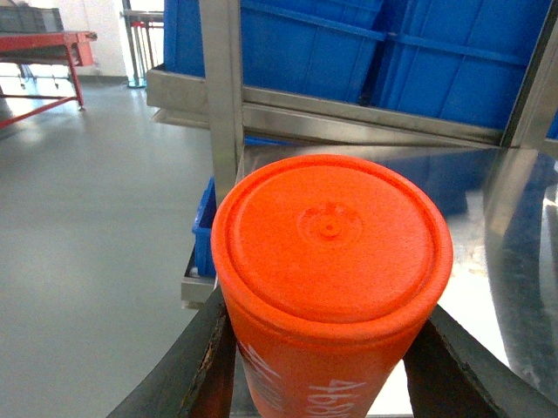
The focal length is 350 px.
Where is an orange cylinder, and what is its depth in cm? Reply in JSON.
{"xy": [332, 248], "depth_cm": 6.7}
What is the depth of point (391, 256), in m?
0.067
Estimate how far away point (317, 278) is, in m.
0.064
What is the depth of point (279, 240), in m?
0.068
